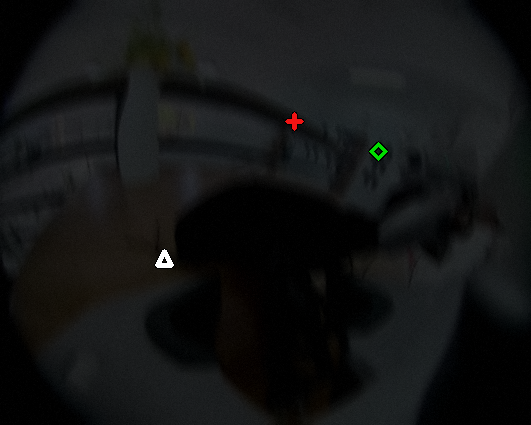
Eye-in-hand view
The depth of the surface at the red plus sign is 55.8 cm.
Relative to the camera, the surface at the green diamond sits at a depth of 289.9 cm.
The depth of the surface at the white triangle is 11.3 cm.
